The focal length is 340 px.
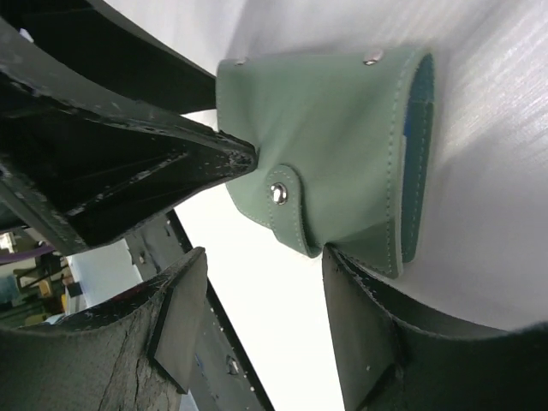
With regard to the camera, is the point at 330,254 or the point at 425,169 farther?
the point at 330,254

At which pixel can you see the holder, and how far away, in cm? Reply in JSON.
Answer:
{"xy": [330, 138], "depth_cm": 12.2}

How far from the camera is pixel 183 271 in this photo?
11.0 centimetres

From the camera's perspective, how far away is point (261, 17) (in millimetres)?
155

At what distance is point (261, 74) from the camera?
14.4cm

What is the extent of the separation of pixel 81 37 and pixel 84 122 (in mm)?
61

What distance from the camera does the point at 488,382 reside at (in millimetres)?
44

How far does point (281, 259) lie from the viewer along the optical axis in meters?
0.184

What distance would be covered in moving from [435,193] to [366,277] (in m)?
0.038

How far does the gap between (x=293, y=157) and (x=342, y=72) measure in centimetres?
4.0

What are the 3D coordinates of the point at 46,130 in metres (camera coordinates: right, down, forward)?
(-0.070, -0.024, 0.102)

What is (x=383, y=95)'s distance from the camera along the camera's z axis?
103 millimetres

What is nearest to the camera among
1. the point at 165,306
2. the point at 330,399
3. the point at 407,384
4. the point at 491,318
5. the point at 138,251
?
the point at 407,384

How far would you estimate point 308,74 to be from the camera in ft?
0.407

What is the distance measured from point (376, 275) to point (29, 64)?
130 millimetres

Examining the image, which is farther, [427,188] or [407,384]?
[427,188]

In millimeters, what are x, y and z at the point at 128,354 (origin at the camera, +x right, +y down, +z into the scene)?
(-28, 28, 64)

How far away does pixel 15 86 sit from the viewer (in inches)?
3.24
